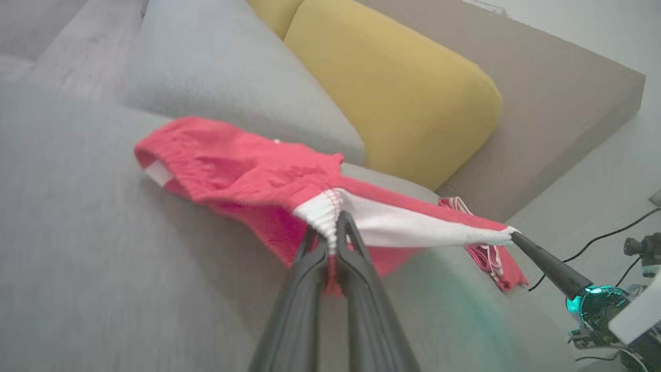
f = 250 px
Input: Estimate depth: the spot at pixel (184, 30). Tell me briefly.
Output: Close to 585 mm.
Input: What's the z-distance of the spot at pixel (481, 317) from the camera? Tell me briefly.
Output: About 312 mm.
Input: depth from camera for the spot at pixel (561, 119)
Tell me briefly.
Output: 683 mm or so.
